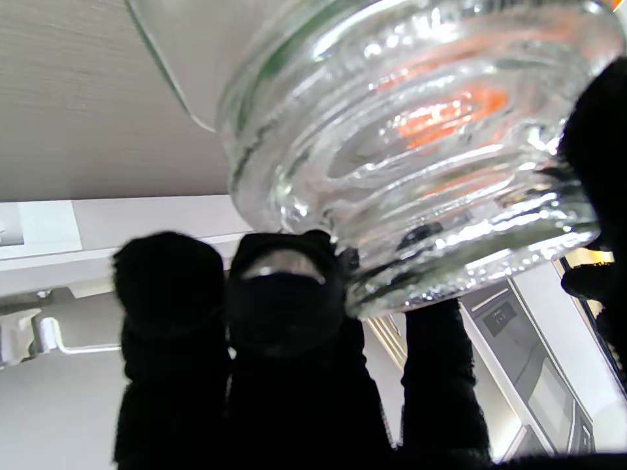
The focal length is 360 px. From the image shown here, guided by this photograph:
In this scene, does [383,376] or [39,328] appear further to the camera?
[383,376]

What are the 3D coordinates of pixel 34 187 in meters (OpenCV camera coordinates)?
(-0.253, -0.043, 0.329)

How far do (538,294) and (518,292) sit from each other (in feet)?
0.267

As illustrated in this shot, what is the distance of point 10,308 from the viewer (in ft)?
0.972

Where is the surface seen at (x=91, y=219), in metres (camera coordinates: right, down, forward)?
(-0.228, -0.017, 0.374)

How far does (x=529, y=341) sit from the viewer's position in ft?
2.774

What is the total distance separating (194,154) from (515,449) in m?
0.664

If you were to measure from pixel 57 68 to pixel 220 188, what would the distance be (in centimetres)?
25.0

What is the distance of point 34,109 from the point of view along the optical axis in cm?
24.0

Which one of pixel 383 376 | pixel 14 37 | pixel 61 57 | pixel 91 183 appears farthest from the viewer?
pixel 383 376

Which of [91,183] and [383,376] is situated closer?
[91,183]

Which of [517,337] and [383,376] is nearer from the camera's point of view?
[383,376]

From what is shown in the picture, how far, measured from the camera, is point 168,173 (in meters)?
0.380

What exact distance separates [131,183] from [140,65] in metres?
0.172

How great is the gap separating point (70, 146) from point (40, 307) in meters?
0.139

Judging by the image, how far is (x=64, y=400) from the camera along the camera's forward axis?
283 mm

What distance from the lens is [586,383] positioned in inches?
34.99

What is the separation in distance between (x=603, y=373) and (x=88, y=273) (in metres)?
1.203

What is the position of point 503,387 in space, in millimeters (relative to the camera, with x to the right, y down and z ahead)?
(353, 284, 651)

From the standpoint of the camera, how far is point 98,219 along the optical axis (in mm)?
378

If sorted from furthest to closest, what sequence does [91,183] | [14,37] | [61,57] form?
[91,183], [61,57], [14,37]

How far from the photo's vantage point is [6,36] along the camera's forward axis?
0.608ft

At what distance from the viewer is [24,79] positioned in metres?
0.215
